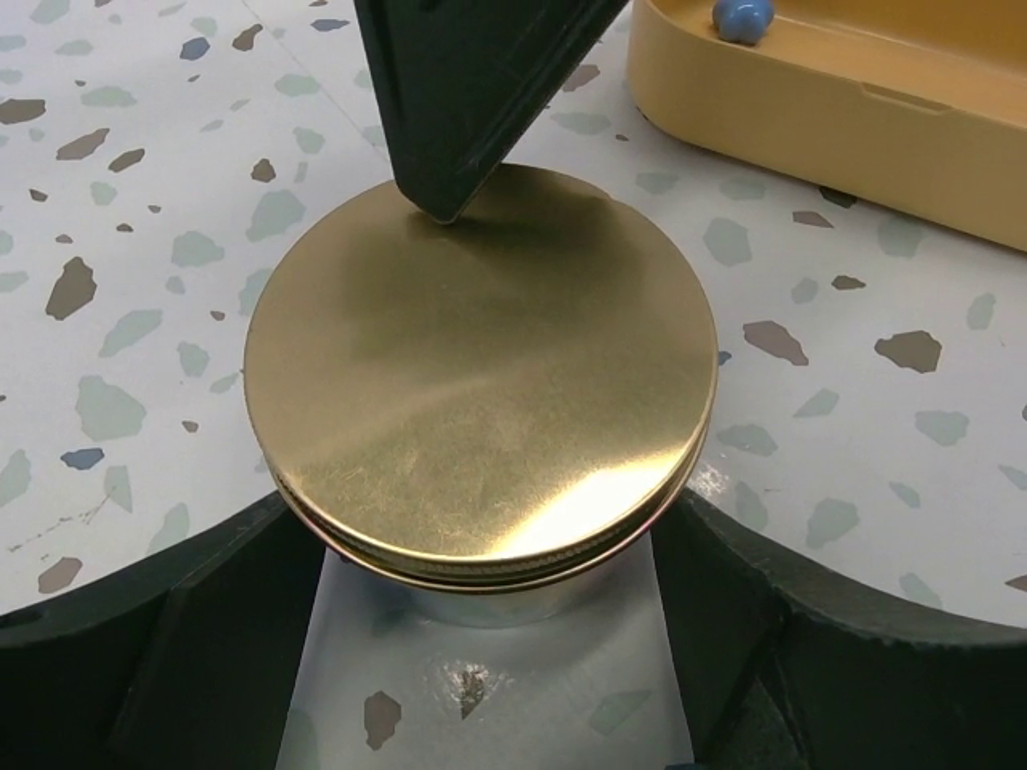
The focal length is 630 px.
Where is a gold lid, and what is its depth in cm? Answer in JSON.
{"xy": [478, 393], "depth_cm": 10.1}
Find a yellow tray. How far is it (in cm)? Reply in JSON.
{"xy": [889, 103], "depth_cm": 18.0}
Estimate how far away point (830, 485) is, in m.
0.17
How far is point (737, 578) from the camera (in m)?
0.09
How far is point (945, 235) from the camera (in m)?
0.21
